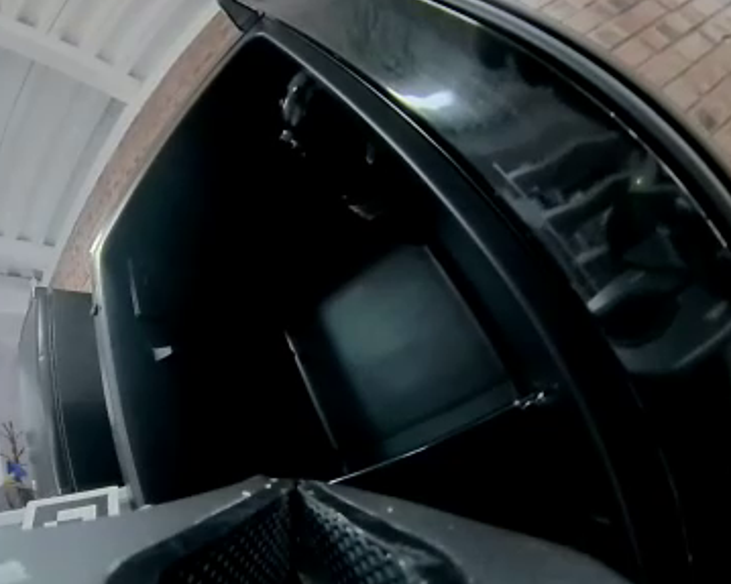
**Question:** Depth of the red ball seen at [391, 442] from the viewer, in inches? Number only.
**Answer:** red ball not found

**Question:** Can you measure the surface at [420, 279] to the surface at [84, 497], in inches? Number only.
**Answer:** 21.7

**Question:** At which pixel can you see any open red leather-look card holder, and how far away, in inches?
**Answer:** no open red leather-look card holder in this image

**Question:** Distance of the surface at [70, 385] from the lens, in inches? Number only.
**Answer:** 15.9

